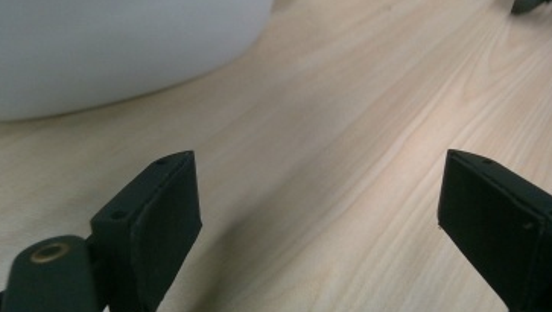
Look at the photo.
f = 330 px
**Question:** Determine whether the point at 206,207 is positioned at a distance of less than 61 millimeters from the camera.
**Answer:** no

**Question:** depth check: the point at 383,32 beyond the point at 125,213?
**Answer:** yes

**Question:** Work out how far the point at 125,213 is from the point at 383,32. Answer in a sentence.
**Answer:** The actual distance between the point at 125,213 and the point at 383,32 is close to 199 millimeters.

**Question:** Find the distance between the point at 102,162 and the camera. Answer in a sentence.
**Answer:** Along the camera's viewing axis, the point at 102,162 is 135 millimeters out.

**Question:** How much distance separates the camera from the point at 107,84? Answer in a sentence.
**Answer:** The distance from the camera to the point at 107,84 is 133 millimeters.

